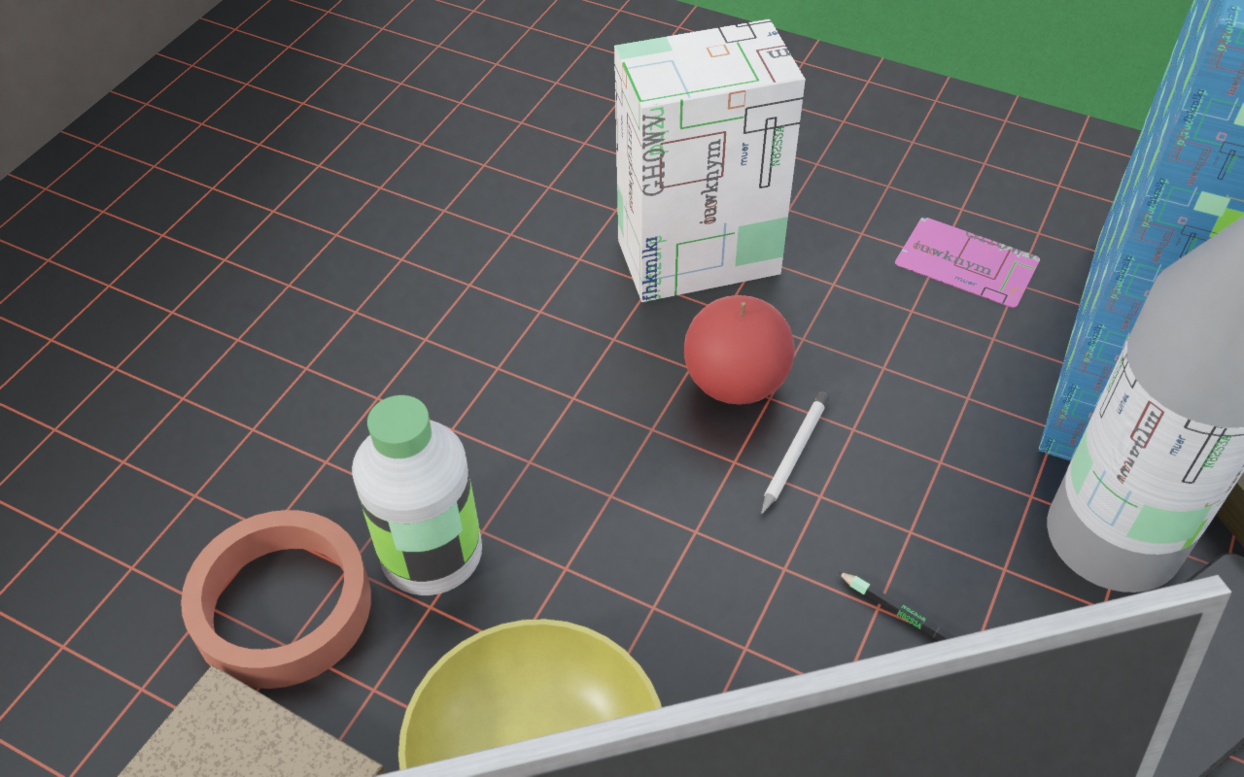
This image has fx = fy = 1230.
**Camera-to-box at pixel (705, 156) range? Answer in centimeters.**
73.8

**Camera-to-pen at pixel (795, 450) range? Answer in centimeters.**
73.5

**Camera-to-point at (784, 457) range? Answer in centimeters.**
73.3

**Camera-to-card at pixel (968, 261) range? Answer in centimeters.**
84.2

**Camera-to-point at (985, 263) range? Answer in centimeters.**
84.0

